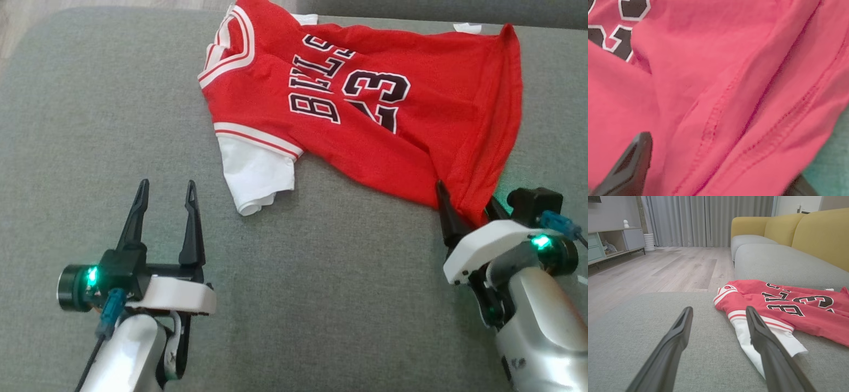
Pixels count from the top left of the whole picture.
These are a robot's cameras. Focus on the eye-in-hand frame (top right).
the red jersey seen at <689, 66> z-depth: 5.2 inches
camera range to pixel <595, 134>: 4.9 inches
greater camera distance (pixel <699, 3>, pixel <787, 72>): pixel <699, 3>
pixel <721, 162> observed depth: 3.5 inches
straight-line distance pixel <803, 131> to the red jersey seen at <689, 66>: 2.6 inches
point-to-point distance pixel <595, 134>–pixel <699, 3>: 4.0 inches
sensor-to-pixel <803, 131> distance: 3.7 inches
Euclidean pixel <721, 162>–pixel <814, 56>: 2.8 inches
